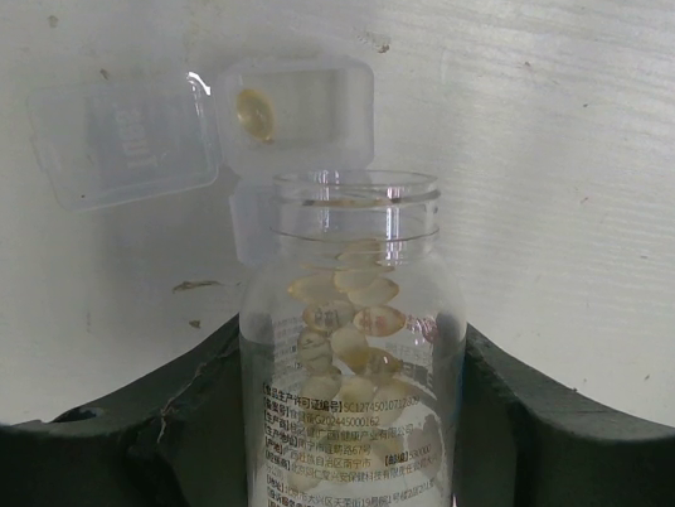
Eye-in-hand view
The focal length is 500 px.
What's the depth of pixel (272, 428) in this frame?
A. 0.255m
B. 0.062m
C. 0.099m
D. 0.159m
C. 0.099m
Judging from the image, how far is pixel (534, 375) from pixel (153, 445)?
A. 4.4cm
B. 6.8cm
B. 6.8cm
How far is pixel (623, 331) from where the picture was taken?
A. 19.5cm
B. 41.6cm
A. 19.5cm
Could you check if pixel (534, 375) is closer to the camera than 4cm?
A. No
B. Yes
A. No
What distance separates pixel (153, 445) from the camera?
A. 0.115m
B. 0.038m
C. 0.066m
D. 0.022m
C. 0.066m
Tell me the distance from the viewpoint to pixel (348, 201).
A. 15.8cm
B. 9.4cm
B. 9.4cm
